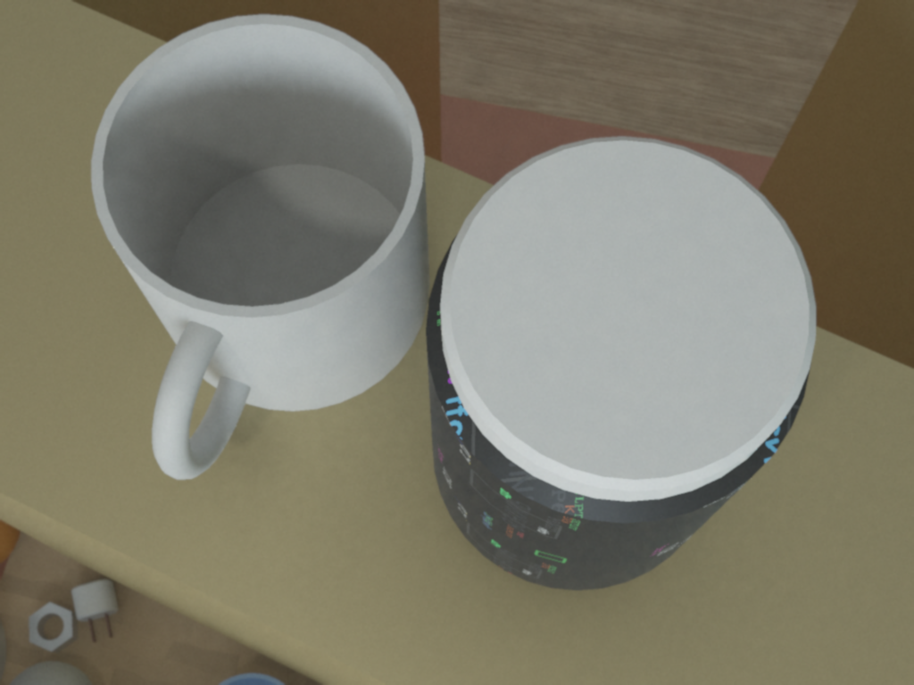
How much farther from the camera is the plug seen at column 95, row 603 than the mug seen at column 263, row 218? In cm, please. Roughly is fine. Just the number.
=> 56
I need to know if the jar seen at column 611, row 357 is closer than 20 cm to the camera. (Y/N)
=> N.
In this picture, how far from the camera is the nut seen at column 40, row 623? In cm, please. Roughly is fine. Just the number.
=> 101
distance from camera to the point at column 138, row 473? In cm, please. Roughly is fine. Just the number.
=> 42
is the point at column 295, row 372 closer than 70 cm to the camera
(Y/N)
=> Y.
distance camera the point at column 462, row 215
In cm, please. Roughly is fine. Just the number.
=> 45
